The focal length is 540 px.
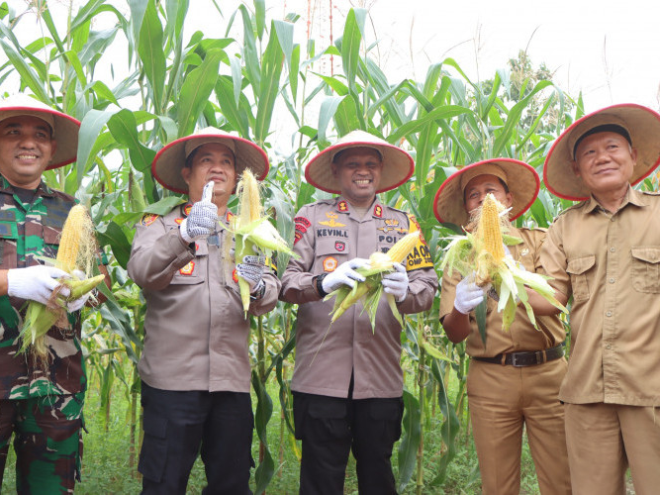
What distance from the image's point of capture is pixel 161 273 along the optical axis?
8.07 feet

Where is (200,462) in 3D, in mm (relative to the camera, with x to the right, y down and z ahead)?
(-1084, 1800, 4476)

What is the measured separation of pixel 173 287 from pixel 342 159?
3.86 feet

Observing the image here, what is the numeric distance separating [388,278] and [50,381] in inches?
63.4

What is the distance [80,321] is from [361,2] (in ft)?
8.90

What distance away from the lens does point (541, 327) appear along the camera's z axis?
294 centimetres

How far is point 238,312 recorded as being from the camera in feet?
8.98

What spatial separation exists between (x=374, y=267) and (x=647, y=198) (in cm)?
142

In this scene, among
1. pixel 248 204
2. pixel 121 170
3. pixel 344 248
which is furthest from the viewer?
pixel 121 170

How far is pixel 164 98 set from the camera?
3057mm

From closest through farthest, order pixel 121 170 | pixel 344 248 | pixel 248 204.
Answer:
1. pixel 248 204
2. pixel 344 248
3. pixel 121 170

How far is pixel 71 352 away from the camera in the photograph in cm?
254

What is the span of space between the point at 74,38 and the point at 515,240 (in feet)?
9.45

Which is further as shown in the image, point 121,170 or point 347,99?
point 121,170

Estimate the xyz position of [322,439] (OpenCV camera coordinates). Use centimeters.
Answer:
(-4, 100, 280)

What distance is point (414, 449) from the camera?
344cm

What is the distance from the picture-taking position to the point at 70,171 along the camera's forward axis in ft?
12.0

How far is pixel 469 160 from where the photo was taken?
3578 mm

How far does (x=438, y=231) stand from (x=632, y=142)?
1.18 metres

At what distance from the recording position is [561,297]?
108 inches

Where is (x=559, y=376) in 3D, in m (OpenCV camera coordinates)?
(1.24, 0.70, 2.91)

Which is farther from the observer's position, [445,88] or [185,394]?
[445,88]

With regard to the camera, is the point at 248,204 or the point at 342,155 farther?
the point at 342,155
